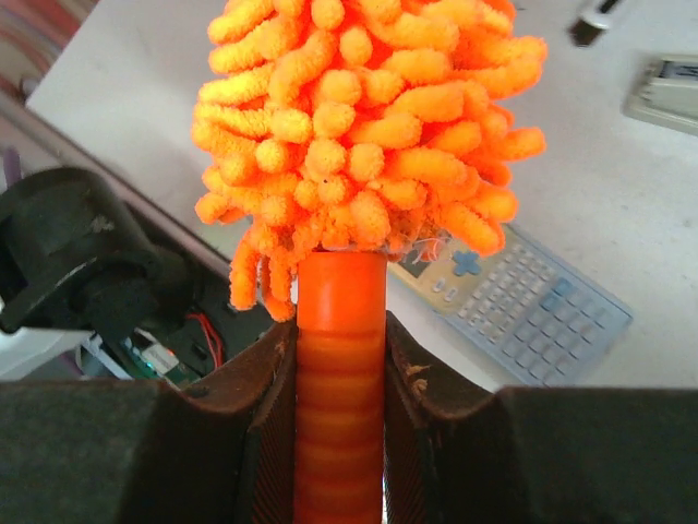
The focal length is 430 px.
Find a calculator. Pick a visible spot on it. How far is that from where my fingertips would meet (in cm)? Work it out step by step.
Where the fingertips would meet: at (343, 317), depth: about 14.9 cm
Calculator: at (534, 313), depth: about 28.2 cm
Forward = object depth - fingertip depth = 28.2 - 14.9 = 13.3 cm
Right of the fingertips: about 12.4 cm
Down from the fingertips: about 1.4 cm
Straight-line distance = sqrt(forward^2 + right^2 + down^2) = sqrt(13.3^2 + 12.4^2 + 1.4^2) = 18.2 cm
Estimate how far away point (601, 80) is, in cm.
31.5
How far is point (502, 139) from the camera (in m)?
0.100
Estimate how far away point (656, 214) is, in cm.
29.3
